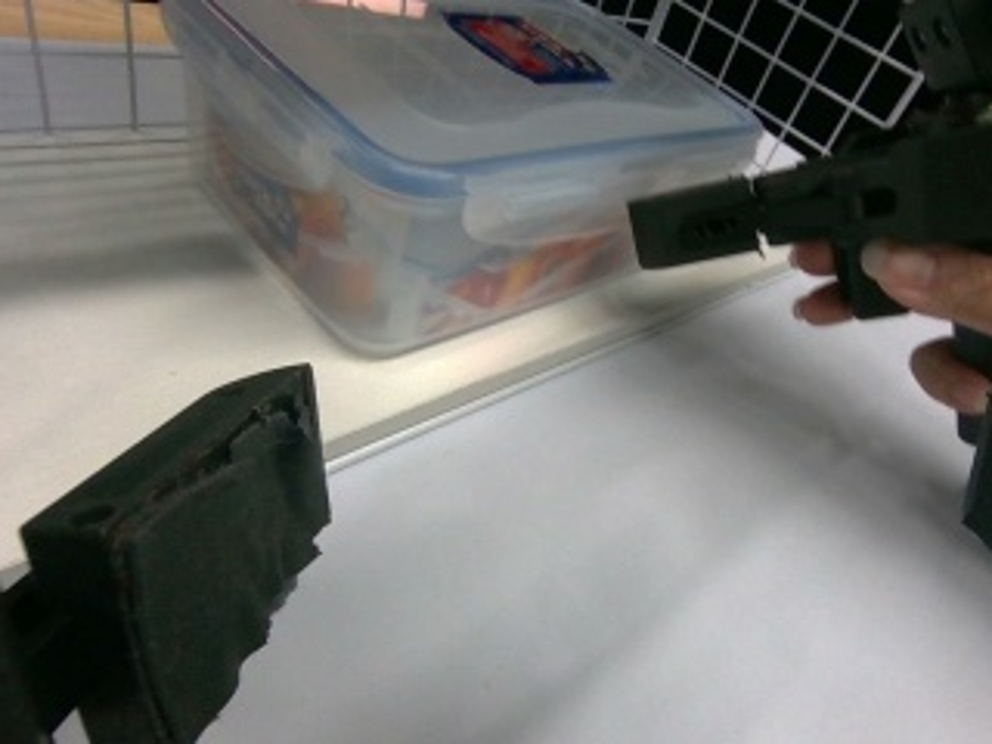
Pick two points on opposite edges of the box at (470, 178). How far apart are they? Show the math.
True span: about 18.2 cm
Edges: (203, 178), (714, 178)
Apparent span = 714 - 203 = 511 px
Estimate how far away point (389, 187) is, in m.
0.167
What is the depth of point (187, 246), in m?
0.209
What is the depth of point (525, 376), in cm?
23.5
